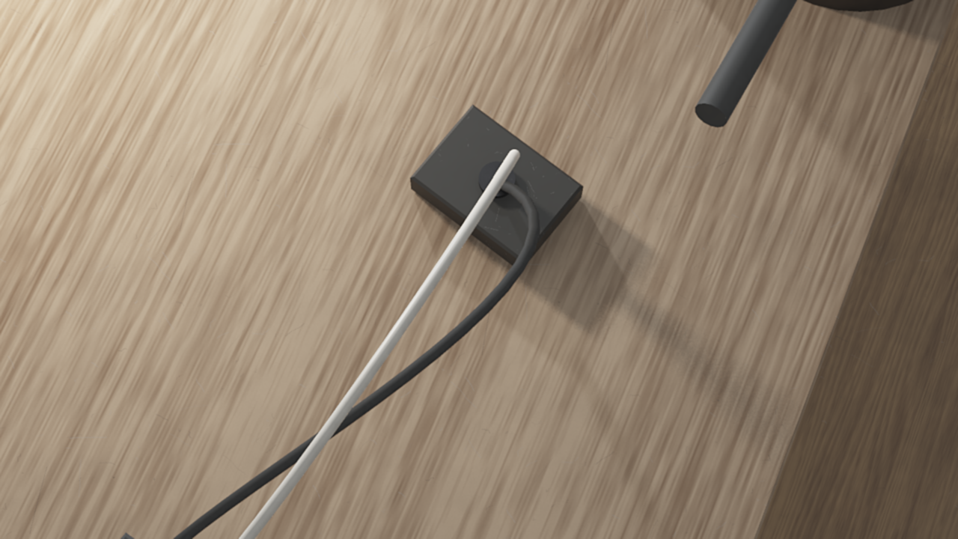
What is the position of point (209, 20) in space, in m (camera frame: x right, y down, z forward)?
(-0.193, -0.178, 1.218)

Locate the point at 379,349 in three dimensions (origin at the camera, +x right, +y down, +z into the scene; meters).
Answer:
(-0.053, 0.043, 0.912)

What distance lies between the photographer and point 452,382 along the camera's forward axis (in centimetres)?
114.3

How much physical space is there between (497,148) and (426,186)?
0.183 feet

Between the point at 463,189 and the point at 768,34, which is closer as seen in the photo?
the point at 768,34

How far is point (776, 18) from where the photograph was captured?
3.543 feet

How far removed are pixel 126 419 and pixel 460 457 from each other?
22.4 centimetres

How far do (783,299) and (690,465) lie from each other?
0.133 m

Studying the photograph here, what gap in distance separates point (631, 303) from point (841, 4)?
0.268 metres

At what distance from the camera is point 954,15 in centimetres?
222.0

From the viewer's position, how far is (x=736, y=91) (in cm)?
105.3

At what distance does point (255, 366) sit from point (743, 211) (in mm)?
352

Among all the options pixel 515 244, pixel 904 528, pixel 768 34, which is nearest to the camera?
pixel 768 34

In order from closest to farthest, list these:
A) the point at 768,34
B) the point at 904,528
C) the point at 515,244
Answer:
the point at 768,34 < the point at 515,244 < the point at 904,528

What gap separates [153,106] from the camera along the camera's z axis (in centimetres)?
119.9

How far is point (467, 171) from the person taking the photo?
3.798ft

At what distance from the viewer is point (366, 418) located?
1.136m

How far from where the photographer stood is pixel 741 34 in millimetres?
1075

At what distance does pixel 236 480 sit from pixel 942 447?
1.182 m

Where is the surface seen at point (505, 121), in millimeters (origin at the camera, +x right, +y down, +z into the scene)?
(19, -104, 1197)

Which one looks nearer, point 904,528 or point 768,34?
point 768,34

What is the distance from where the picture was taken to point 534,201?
115.2 cm
